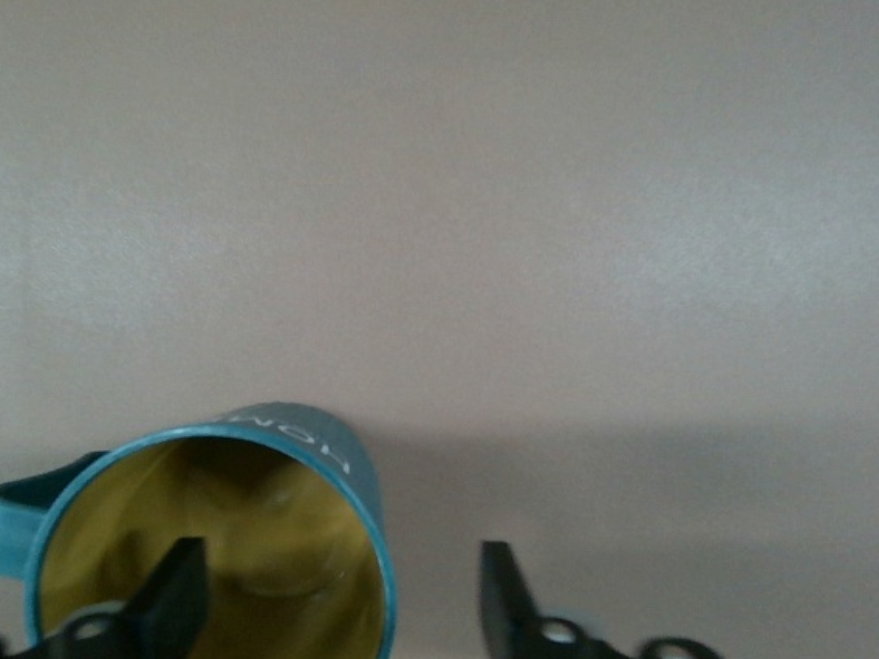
How should the TCP move, along its own three axes, to reach the cup, in millimetres? Answer in JSON. Count right and up and forward as positive.

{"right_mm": -33, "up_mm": 2, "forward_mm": 65}

